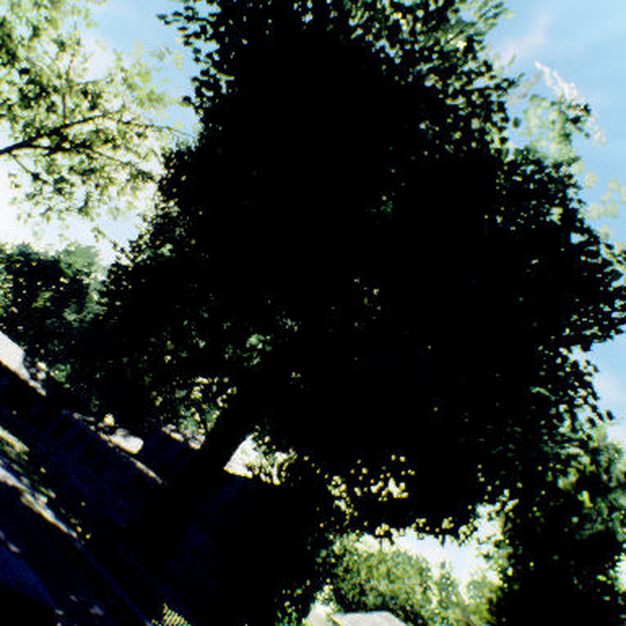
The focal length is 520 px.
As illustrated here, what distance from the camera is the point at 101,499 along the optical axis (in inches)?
1487

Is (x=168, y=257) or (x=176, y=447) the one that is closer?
(x=168, y=257)

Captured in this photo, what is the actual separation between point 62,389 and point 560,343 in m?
53.7

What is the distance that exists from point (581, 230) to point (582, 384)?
5.49 m

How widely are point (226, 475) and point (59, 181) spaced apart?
23520 millimetres

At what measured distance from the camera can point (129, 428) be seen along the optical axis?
75339 millimetres

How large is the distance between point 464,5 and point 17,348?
52770 millimetres

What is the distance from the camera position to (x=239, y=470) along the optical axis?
3875 cm

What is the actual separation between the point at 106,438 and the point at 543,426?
106 ft

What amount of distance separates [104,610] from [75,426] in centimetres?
3527

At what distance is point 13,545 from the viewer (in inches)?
623

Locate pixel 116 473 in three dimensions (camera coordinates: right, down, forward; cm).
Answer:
(-1680, 1362, 4235)

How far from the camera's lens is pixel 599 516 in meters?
24.6

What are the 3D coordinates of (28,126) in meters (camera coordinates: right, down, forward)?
(-16.36, -10.69, 27.79)

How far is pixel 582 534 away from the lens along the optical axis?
28.3 m

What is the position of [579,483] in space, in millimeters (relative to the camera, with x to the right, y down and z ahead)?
(14244, 9317, 30650)

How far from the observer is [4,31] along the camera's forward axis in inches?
1028

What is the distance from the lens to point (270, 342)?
32.1m

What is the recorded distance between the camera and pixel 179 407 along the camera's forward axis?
7426cm
